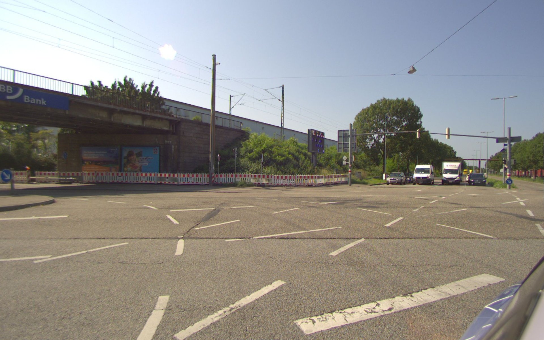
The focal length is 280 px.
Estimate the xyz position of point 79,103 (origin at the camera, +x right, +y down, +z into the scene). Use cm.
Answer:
(-1451, -469, 2157)

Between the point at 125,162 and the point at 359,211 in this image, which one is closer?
the point at 359,211

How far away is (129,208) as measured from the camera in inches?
380

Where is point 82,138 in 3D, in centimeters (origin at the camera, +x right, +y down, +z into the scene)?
(-1799, -262, 2730)

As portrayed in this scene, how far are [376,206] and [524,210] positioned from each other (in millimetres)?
4432

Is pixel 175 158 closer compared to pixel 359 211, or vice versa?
pixel 359 211

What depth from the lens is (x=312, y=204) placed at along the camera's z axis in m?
10.5

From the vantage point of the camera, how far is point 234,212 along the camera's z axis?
8.96 metres

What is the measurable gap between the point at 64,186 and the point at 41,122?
6449 mm

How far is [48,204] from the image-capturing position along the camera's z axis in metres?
10.8

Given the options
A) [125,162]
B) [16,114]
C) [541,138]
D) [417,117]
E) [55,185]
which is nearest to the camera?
[16,114]

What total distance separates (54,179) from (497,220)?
3148 centimetres

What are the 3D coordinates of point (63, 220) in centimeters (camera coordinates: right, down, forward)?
(-554, 141, 762)

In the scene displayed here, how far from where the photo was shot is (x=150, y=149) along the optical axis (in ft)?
89.1

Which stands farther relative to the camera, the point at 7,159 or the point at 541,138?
the point at 541,138

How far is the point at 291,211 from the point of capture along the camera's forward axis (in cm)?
912

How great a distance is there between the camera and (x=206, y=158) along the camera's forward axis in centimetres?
3077

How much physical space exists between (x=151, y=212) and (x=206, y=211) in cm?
169

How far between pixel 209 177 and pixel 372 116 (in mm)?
29883

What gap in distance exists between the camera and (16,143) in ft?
98.2

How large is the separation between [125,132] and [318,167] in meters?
23.2

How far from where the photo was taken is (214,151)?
31751mm

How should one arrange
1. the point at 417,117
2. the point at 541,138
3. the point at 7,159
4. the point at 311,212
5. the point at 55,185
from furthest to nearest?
the point at 541,138, the point at 417,117, the point at 7,159, the point at 55,185, the point at 311,212
